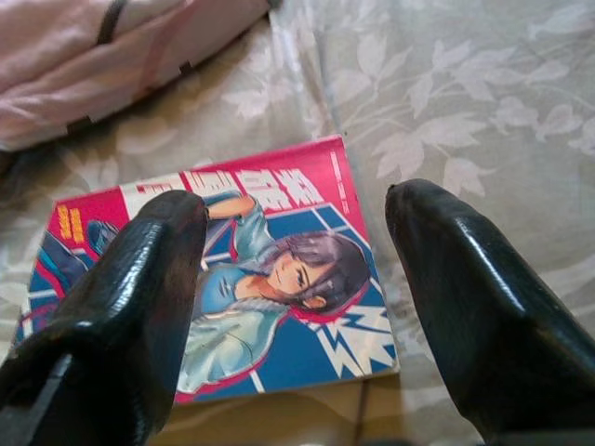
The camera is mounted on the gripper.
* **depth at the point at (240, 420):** 16.6cm
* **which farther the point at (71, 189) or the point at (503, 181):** the point at (71, 189)
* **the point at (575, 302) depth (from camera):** 16.3cm
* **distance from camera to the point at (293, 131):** 25.7cm
